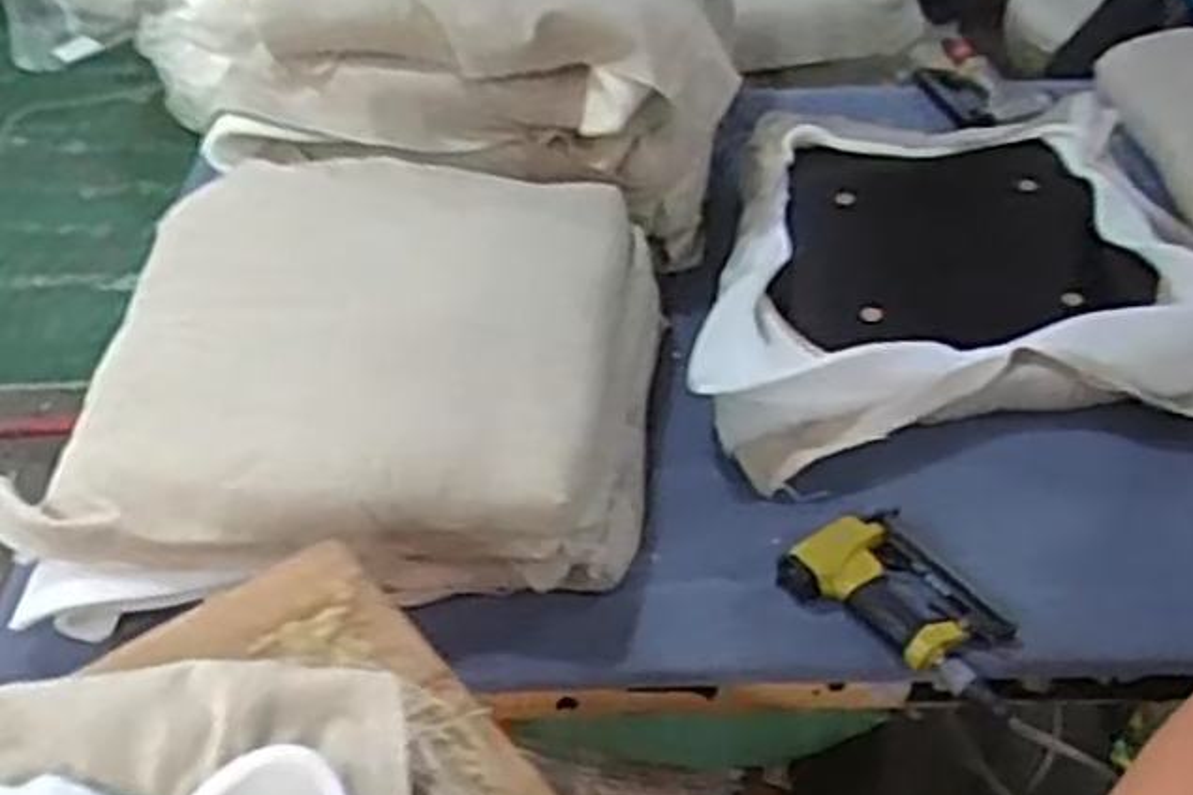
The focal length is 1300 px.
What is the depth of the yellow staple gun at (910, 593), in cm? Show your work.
Edge pixels: (778, 559), (985, 686)
True size ≈ 22.5 cm
Size in the image = √((985 - 778)² + (686 - 559)²) = 243 px
Distance from the camera = focal length · true size / size in the image = 1300 · 22.5 / 243 = 120.4 cm
